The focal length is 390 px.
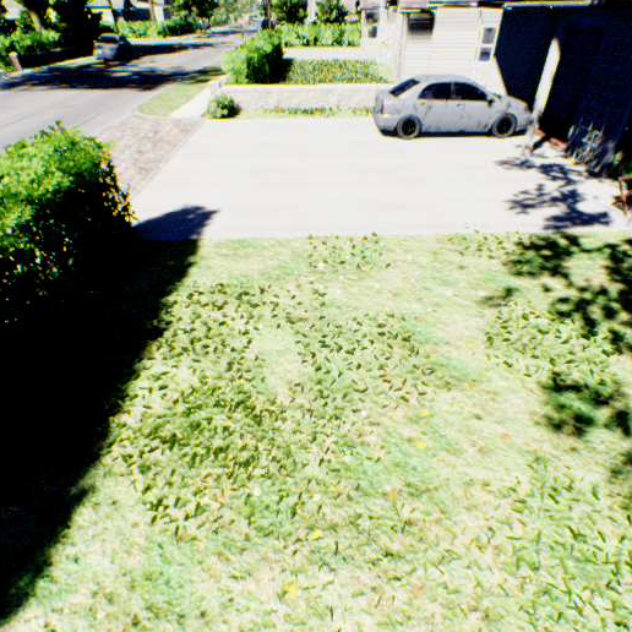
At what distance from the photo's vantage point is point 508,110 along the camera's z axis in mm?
12065

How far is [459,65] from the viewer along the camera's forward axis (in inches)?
792

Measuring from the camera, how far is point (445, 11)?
18.8m

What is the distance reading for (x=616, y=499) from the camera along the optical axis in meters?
3.26

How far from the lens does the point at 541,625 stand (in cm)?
259

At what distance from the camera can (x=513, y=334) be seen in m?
5.02

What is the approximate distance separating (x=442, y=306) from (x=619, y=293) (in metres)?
2.71

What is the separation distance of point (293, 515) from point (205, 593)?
83 cm

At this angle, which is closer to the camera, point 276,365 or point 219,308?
point 276,365

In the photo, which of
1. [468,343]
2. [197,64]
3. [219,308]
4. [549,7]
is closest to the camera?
[468,343]

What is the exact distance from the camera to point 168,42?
51.2 meters

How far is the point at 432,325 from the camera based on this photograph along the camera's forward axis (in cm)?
522

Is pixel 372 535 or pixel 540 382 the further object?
pixel 540 382

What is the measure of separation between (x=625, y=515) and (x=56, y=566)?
460 cm

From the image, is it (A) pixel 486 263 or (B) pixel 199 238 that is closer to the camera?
(A) pixel 486 263

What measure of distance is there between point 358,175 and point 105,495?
8.80m

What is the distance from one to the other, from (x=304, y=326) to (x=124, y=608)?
3391 millimetres

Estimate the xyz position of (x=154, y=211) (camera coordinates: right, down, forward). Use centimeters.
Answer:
(-338, -218, 844)

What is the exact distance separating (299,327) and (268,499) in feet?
7.78

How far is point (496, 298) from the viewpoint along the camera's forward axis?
5680mm

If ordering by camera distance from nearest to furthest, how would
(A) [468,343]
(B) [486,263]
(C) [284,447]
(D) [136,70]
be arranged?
(C) [284,447]
(A) [468,343]
(B) [486,263]
(D) [136,70]

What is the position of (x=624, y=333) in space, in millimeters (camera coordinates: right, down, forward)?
(3982, 236, 4931)

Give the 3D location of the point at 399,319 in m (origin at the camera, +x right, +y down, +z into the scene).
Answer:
(1.16, 0.05, 5.35)
